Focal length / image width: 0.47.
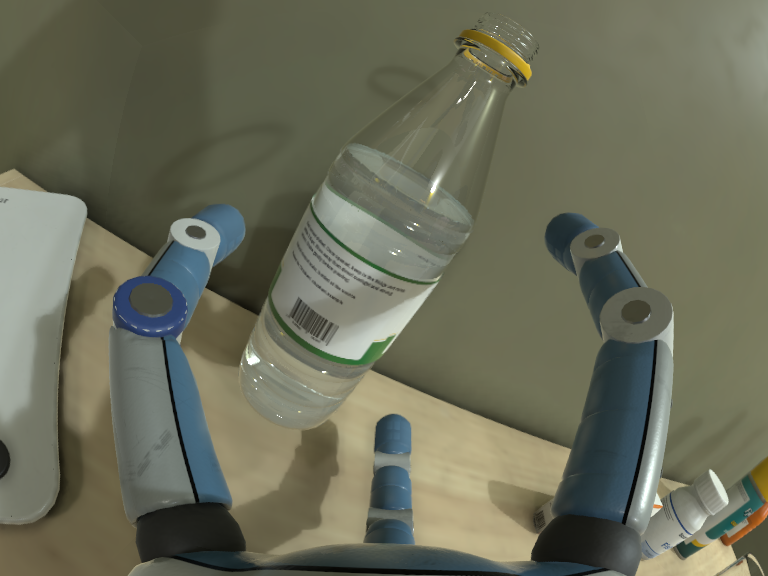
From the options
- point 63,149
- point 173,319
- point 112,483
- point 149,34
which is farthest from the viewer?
point 63,149

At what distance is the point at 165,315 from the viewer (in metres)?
0.07

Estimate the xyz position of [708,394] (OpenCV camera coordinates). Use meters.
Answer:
(0.369, 0.121, 0.276)

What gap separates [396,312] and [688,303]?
0.26 metres

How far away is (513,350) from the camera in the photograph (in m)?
0.25

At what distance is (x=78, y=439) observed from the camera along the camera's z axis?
0.11 metres

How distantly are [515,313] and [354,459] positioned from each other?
0.457 feet

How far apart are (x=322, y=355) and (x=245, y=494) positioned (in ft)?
0.25

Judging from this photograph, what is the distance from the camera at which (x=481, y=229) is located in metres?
0.20

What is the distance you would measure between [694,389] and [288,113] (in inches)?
17.51

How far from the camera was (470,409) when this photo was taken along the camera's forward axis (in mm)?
279

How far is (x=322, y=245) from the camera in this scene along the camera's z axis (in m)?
0.13

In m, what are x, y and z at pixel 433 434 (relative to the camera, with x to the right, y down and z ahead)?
(0.034, 0.102, 0.234)

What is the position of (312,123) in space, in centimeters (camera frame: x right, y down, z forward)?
(-3.8, -8.8, 17.6)

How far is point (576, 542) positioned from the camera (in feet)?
0.12

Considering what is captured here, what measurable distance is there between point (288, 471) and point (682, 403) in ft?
1.29

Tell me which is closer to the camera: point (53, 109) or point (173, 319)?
point (173, 319)

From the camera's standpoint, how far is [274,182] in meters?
0.19

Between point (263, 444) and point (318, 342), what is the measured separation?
0.07m

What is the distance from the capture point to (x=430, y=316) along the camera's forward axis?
0.768 feet

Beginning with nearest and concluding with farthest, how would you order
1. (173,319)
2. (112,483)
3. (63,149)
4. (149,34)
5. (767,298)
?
(173,319)
(112,483)
(149,34)
(63,149)
(767,298)

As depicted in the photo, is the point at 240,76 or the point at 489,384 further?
the point at 489,384

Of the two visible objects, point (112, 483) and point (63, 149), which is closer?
point (112, 483)
